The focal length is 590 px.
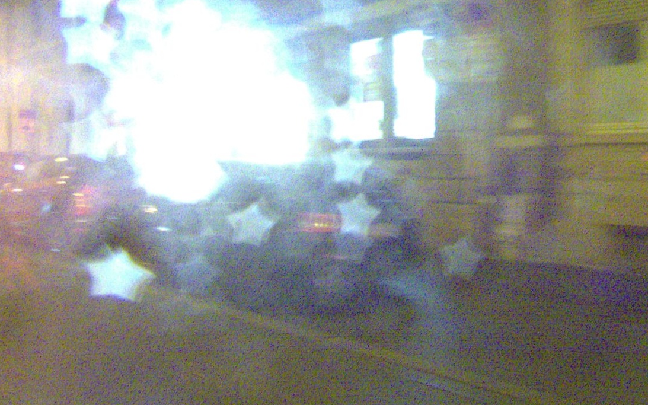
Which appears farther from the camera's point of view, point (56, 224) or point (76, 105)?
point (76, 105)

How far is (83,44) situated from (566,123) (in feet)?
51.1

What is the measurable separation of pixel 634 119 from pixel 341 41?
17.0ft

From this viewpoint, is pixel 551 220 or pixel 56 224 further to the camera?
pixel 56 224

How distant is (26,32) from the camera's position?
22.5 metres

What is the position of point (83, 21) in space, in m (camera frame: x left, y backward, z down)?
(7.25, -18.41, -5.39)

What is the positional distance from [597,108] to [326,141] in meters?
4.76

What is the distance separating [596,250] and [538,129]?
1728 mm

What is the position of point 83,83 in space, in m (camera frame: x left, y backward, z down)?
(7.18, -18.43, -3.54)

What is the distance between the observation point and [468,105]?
8472 millimetres

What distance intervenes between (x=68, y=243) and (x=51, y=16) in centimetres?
1420

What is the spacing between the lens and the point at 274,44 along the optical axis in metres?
11.8

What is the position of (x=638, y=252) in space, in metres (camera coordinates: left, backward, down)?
(-3.84, -6.95, 0.60)

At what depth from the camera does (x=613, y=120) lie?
732 cm

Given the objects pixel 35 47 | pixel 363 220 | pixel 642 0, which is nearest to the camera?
pixel 363 220

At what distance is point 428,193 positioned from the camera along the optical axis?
899 centimetres

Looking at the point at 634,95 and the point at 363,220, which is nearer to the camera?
the point at 363,220

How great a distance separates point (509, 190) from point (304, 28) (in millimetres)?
5113

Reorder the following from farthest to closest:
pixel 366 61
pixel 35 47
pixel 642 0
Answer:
1. pixel 35 47
2. pixel 366 61
3. pixel 642 0

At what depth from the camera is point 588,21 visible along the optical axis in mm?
7347

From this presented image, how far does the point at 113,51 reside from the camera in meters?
16.6

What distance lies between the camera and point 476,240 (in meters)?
8.32

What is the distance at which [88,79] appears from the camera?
715 inches
